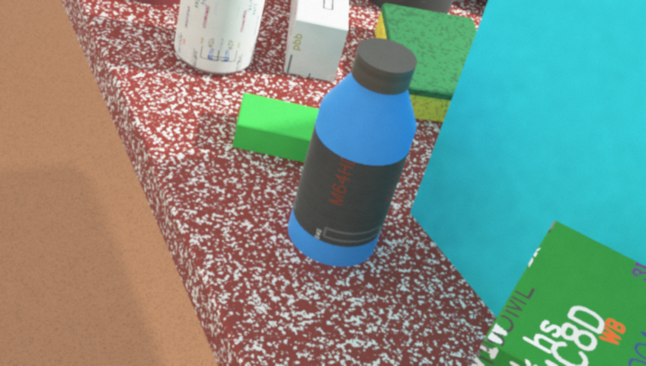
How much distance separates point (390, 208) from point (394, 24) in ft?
0.580

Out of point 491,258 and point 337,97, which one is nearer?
point 337,97

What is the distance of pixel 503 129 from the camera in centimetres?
49.7

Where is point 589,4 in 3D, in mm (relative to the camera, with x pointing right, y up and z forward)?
(118, 79, 434)

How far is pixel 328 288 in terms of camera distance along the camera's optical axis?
0.515 m

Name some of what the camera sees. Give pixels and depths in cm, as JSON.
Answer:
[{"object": "bottle", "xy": [356, 157], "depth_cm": 48.3}]

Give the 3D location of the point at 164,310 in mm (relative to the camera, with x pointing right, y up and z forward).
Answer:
(-256, -206, 1576)

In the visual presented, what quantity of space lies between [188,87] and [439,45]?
0.602 feet

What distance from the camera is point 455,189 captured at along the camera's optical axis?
53.8cm

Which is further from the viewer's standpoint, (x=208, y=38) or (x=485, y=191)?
(x=208, y=38)

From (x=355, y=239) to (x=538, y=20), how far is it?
0.484ft

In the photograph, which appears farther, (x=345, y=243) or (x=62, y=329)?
(x=62, y=329)

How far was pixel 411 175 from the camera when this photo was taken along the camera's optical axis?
607 mm

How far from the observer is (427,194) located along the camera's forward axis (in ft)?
1.840

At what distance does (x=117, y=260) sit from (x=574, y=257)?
135.6cm

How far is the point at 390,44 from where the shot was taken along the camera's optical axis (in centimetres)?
48.3

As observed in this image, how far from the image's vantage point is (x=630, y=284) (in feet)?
1.161

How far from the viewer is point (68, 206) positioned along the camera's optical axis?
5.615 feet
